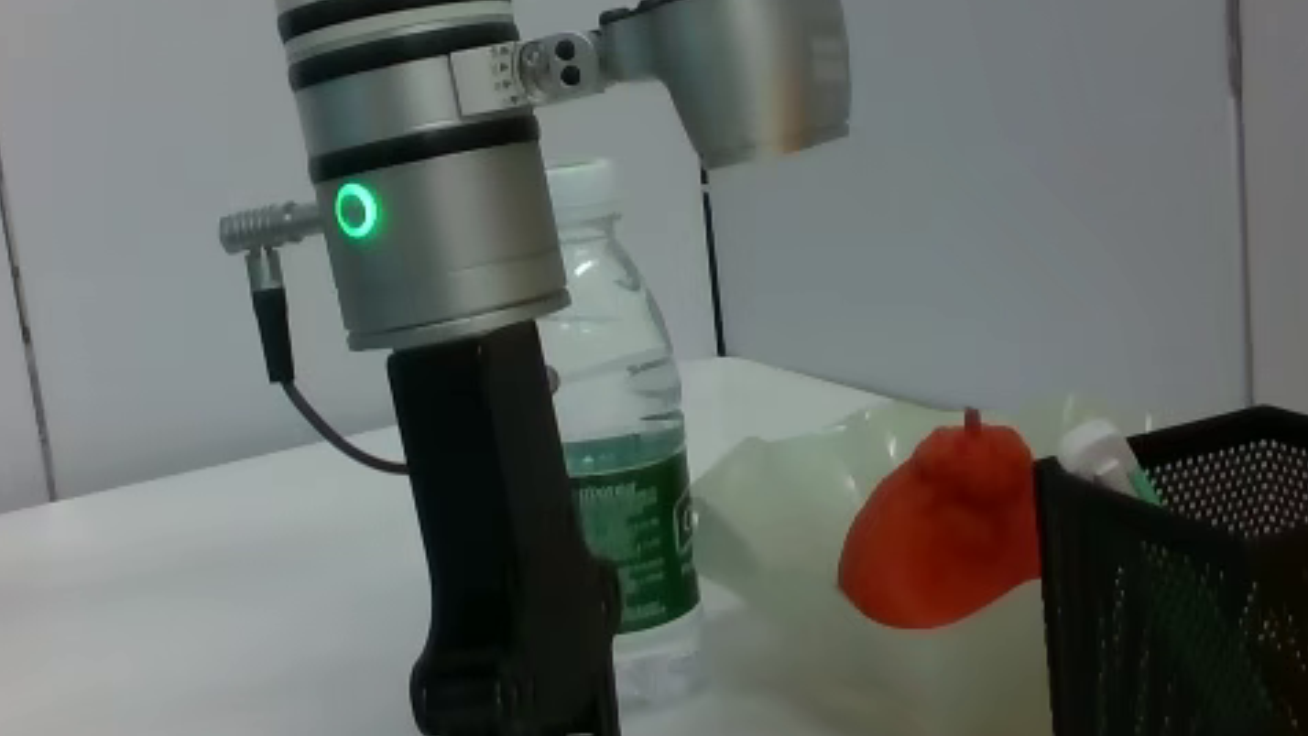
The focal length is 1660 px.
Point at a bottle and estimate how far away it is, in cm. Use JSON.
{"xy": [608, 344], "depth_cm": 52.6}
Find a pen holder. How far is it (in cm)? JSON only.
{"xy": [1254, 633], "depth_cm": 33.9}
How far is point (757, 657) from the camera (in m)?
0.58
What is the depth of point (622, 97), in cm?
100.7
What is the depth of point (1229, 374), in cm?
69.7
